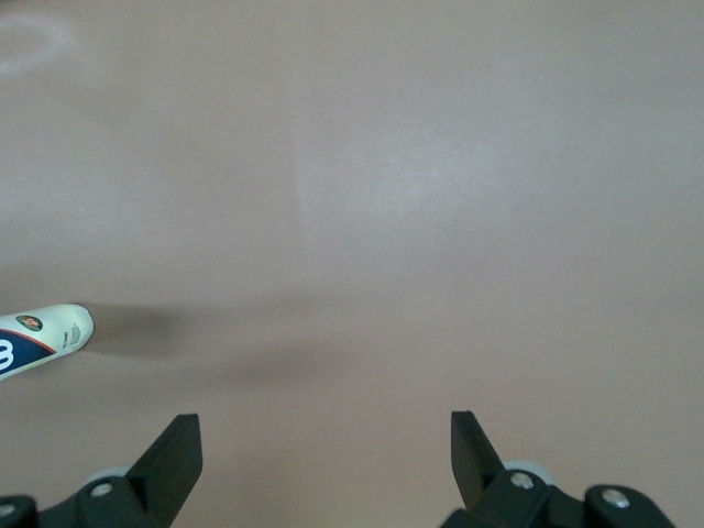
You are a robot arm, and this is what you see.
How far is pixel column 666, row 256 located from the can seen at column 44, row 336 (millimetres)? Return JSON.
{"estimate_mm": 862}
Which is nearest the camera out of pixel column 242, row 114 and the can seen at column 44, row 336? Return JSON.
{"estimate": "can seen at column 44, row 336"}
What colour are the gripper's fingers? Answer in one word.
Black
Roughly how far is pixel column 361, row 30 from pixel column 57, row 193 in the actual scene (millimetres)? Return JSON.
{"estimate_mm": 497}
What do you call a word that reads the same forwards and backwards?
A palindrome
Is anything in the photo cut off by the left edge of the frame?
Yes, a printed item is.
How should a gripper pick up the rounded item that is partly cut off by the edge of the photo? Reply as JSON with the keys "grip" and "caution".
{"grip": "close the fingers across its narrow width, near the middle of its length", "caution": "squeeze gently, and move the camera first to see the whole item"}
